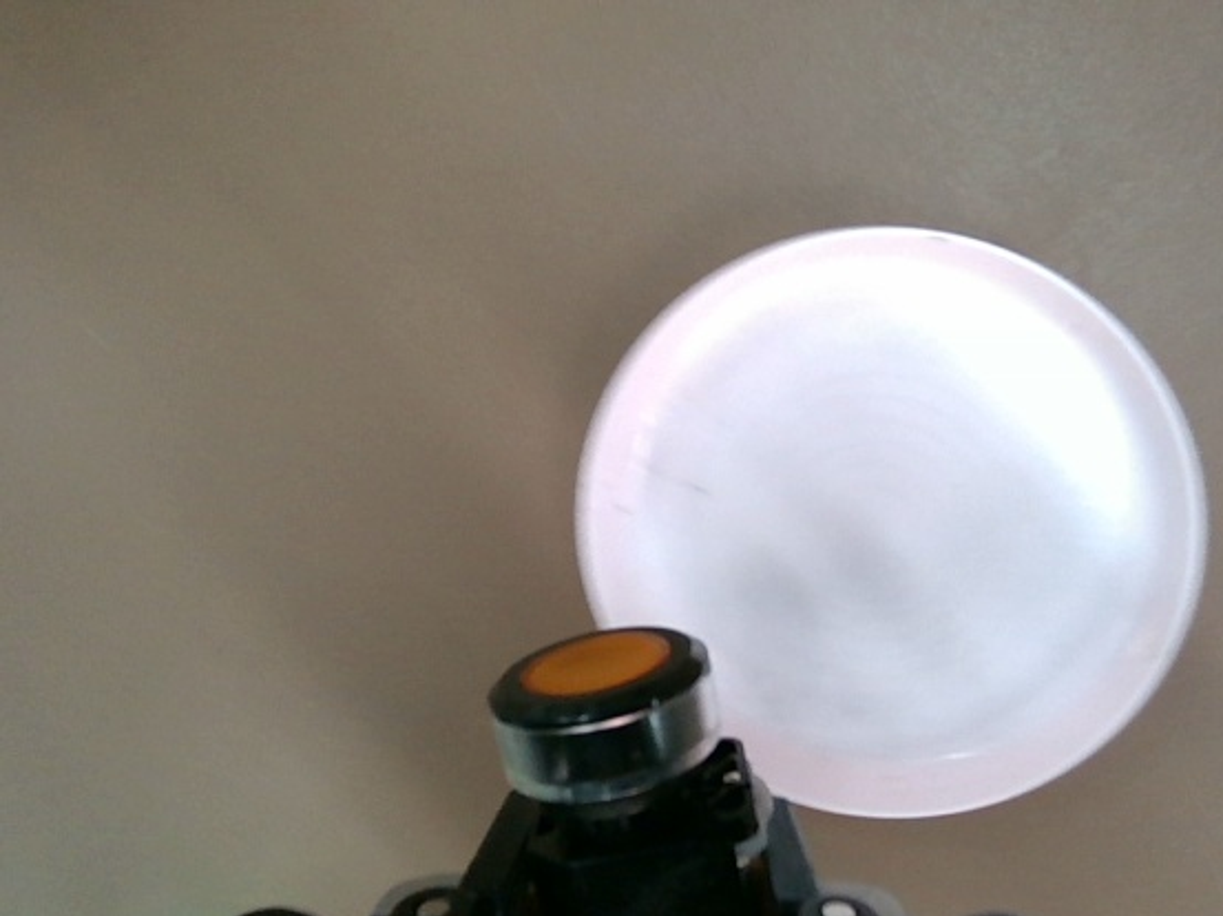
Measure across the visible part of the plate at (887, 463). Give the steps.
Actual span: about 18.2 cm
Opposite edges: (679, 299), (1122, 725)
Span in the image = sqrt((1122 - 679)^2 + (725 - 299)^2) = 615 px
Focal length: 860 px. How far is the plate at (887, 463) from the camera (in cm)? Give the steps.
Distance from the camera = focal length * actual span / span in the image = 860 * 18.2 / 615 = 25.5 cm
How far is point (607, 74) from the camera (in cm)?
25.8
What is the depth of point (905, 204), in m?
0.247
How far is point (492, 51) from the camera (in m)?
0.265
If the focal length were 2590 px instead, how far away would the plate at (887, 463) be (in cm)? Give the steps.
Distance from the camera = focal length * actual span / span in the image = 2590 * 18.2 / 615 = 76.6 cm
